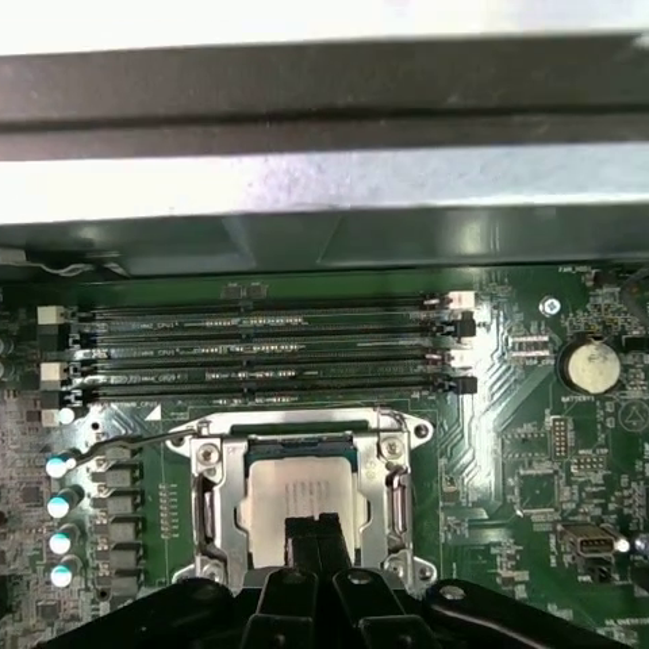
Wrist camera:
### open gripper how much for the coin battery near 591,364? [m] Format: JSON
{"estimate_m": 0.023}

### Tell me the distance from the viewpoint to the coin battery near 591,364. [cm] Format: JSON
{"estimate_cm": 20.2}

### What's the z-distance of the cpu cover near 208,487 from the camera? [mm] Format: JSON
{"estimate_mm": 205}

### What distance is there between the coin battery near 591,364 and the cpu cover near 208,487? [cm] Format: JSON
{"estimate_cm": 15.3}

